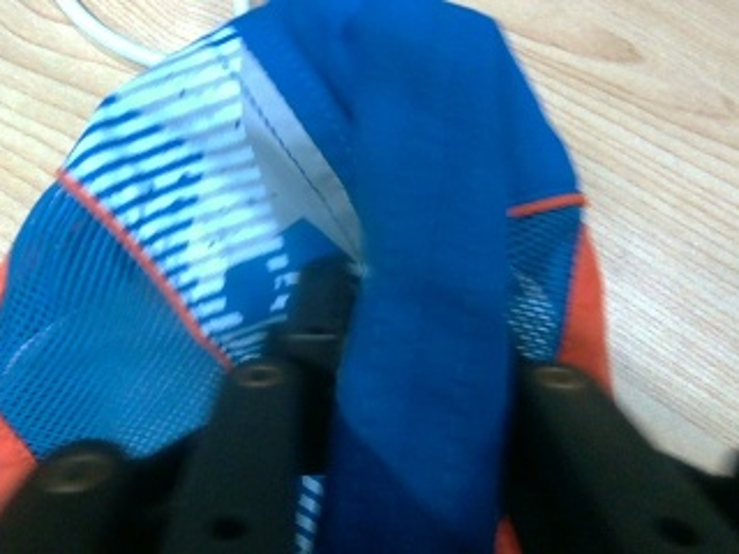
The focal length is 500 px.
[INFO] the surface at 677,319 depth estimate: 15.6cm
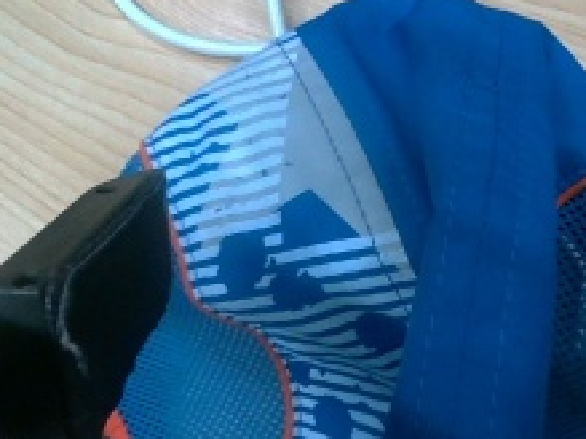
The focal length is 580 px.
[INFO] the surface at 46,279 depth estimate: 6.8cm
